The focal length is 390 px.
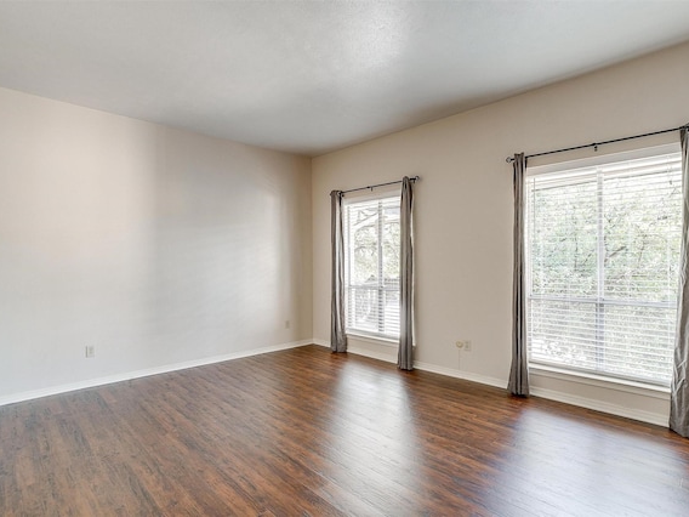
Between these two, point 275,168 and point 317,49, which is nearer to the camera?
point 317,49

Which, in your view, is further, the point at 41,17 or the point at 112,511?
the point at 41,17

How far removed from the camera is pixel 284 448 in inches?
110

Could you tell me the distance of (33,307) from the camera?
3.93m

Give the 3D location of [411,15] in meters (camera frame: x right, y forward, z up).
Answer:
(0.45, 2.60, 1.63)

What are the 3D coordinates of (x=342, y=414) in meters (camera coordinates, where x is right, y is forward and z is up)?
(-0.01, 3.41, -1.37)

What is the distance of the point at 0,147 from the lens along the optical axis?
12.3ft

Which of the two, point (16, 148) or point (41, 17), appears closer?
point (41, 17)

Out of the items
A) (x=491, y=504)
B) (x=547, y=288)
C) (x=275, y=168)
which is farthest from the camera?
(x=275, y=168)

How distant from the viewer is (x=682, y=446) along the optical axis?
272 centimetres

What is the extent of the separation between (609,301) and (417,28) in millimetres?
2753

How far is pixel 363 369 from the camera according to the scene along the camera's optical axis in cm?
483

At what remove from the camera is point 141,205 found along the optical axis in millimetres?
4661

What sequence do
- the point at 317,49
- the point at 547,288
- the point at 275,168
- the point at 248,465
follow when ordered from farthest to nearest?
the point at 275,168 → the point at 547,288 → the point at 317,49 → the point at 248,465

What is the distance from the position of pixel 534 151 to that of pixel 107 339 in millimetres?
4958

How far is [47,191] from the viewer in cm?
402

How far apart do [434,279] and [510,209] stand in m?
1.20

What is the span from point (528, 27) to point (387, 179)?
2.67m

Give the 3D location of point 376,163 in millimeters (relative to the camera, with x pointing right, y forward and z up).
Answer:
(449, 5383, 1321)

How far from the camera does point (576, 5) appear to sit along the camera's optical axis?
2506 mm

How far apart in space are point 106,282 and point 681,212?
5.51 meters

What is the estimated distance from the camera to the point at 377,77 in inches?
137

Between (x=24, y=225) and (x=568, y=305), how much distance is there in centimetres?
531
